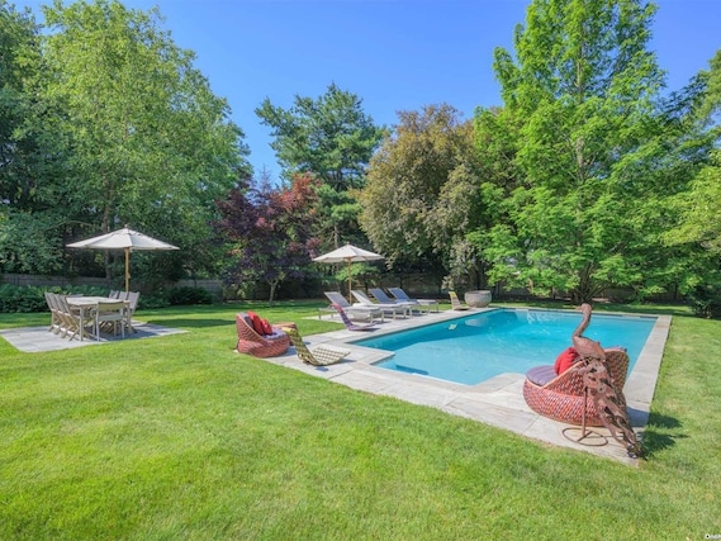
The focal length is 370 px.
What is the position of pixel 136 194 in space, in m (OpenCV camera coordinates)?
(-8.62, -2.91, 13.78)

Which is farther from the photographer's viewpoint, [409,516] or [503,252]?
[503,252]

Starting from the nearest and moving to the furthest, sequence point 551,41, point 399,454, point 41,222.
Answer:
point 399,454 < point 41,222 < point 551,41

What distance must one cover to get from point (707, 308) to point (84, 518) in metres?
17.3

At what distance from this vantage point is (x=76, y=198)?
13.9m

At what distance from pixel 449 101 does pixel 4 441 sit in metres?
19.7

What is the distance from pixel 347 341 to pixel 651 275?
12907 millimetres

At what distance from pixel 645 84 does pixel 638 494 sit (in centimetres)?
1731

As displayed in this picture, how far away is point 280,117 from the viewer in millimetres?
25292

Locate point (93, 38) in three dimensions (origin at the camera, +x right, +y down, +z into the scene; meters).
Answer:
(-10.41, -9.01, 13.90)

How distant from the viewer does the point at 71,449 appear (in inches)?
115

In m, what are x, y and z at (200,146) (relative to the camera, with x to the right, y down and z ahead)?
(-7.93, -6.14, 17.93)

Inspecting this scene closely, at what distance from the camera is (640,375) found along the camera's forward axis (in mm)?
5563

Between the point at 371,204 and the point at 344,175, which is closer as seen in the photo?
the point at 371,204

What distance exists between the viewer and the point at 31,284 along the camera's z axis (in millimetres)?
14511

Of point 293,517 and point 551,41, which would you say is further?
point 551,41

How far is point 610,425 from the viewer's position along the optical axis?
3257mm

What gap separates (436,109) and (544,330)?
11831 millimetres

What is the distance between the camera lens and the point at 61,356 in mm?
5851

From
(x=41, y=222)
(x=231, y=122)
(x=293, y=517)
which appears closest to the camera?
(x=293, y=517)

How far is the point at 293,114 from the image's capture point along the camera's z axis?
25.3m

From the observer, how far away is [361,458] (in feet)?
9.72

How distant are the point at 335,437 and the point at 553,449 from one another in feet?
6.13
